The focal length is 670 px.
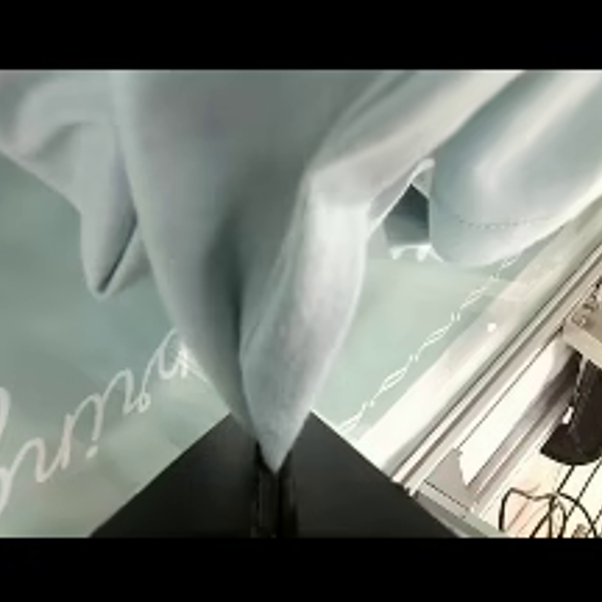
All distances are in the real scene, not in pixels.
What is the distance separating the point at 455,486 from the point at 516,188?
242mm

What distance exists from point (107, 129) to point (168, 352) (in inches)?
3.02

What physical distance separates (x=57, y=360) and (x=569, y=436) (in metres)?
0.483

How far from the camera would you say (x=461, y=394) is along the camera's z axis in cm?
39.0

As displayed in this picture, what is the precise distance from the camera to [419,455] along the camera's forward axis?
0.372 m

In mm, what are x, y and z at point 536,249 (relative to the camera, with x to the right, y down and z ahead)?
(133, -29, 381)

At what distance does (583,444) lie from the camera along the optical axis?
55.1 cm

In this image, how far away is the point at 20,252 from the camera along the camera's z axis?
150mm

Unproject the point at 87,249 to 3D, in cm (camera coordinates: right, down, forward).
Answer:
(-5.1, -1.2, 16.0)

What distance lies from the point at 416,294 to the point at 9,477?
0.614ft

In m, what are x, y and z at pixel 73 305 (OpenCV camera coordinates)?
(-0.057, 0.001, 0.166)

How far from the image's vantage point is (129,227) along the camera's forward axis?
0.524 feet

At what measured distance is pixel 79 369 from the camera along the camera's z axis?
0.175 m

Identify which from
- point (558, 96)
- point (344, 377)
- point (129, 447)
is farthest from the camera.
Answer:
point (344, 377)

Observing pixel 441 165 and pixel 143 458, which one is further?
pixel 143 458

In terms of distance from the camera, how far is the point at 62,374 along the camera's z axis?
0.564 ft

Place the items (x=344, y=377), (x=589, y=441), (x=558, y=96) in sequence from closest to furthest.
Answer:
(x=558, y=96) → (x=344, y=377) → (x=589, y=441)

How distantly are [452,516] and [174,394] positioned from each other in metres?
0.204

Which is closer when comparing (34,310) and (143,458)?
(34,310)

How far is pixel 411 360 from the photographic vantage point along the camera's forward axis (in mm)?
324

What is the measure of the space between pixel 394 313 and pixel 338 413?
5.0 centimetres

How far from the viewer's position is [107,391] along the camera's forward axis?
0.611 feet
